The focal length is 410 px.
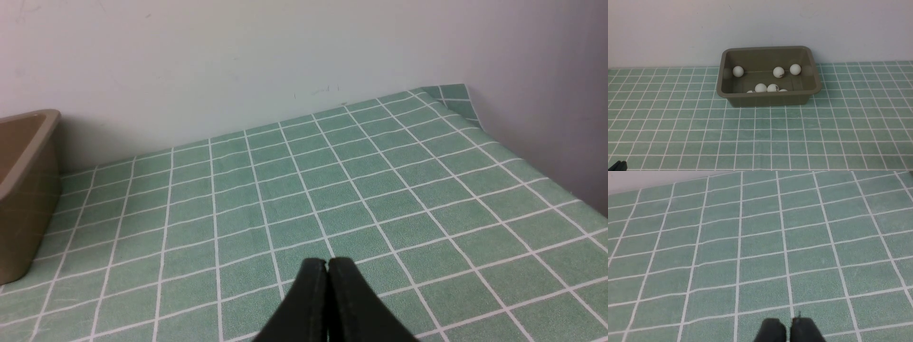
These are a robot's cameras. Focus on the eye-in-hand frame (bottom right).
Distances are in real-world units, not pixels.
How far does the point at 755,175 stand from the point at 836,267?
22.8 cm

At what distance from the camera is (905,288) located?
0.34 metres

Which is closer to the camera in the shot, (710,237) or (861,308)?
(861,308)

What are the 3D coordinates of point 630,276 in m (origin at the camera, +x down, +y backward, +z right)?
(0.020, -0.426, -0.132)

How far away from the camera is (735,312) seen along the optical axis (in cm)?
35.5

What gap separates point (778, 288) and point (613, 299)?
15.8 centimetres

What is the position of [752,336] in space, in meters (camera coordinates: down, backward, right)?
(0.063, -0.330, -0.006)

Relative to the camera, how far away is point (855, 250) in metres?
0.39

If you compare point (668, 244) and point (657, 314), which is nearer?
point (657, 314)

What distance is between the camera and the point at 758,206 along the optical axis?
19.22 inches

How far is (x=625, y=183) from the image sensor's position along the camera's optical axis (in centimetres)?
58.8

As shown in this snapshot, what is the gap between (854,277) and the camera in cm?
36.0

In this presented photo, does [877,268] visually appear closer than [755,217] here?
Yes

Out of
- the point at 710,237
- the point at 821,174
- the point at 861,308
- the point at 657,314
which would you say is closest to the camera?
the point at 861,308

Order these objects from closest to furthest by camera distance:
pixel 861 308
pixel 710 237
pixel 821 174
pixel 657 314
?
1. pixel 861 308
2. pixel 657 314
3. pixel 710 237
4. pixel 821 174

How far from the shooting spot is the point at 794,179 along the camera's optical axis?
1.723 ft

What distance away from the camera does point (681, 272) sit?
0.41 meters

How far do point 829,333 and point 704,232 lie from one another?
8.09 inches

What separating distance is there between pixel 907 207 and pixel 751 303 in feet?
0.65

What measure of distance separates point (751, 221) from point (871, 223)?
13.3 cm

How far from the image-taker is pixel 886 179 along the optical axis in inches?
19.02

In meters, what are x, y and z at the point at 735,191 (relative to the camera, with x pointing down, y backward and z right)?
(-0.084, -0.530, -0.032)

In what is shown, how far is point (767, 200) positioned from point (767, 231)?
0.227ft
